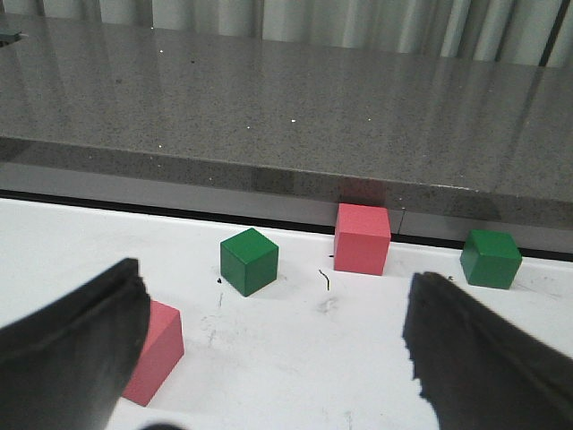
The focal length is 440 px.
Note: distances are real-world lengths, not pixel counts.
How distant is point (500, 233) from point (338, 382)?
282mm

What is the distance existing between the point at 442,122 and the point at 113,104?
52.2cm

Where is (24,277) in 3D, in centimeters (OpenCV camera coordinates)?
(-29.6, 9.3, 50.0)

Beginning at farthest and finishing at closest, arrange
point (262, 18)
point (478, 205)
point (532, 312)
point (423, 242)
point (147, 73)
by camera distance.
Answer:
point (262, 18), point (147, 73), point (423, 242), point (478, 205), point (532, 312)

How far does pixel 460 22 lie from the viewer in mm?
1025

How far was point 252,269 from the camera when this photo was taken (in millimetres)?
478

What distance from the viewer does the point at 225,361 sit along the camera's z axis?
423mm

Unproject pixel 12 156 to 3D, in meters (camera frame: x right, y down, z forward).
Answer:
(-0.366, -0.052, 0.592)

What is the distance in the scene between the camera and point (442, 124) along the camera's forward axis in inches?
27.76

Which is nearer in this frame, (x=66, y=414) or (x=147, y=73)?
(x=66, y=414)

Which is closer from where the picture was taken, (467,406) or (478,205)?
(467,406)

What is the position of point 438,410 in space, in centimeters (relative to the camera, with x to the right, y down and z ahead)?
(3.5, 4.9, 10.2)

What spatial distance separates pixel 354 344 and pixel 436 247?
209 mm

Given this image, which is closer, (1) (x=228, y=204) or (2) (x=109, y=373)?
(2) (x=109, y=373)

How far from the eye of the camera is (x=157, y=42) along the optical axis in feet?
3.273

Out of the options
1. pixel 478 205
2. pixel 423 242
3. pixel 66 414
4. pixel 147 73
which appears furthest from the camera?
pixel 147 73

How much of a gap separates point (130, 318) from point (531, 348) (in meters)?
0.081

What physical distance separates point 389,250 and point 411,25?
66.8 centimetres

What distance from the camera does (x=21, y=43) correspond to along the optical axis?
922 millimetres

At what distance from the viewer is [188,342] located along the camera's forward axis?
1.437 feet

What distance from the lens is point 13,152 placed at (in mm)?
587

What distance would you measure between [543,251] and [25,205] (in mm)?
701

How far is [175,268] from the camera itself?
526 millimetres
